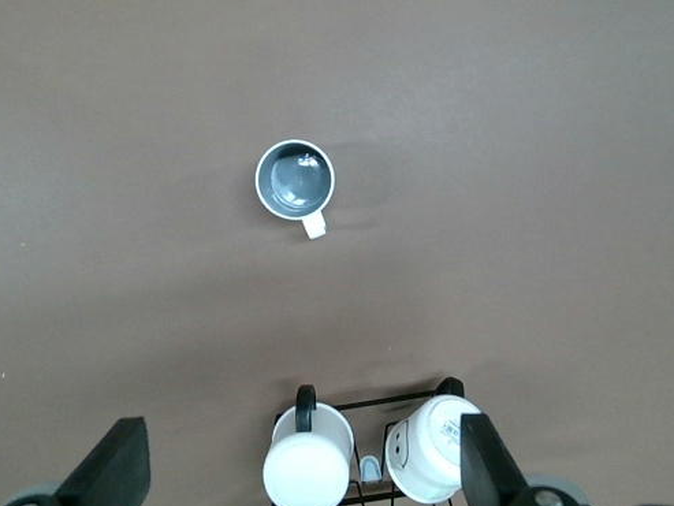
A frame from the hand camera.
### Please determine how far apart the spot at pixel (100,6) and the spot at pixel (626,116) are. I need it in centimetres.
64.5

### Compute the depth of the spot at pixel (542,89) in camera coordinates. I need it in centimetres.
62.2

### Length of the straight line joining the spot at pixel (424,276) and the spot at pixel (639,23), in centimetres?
39.4

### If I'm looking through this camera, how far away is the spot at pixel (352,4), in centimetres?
61.2

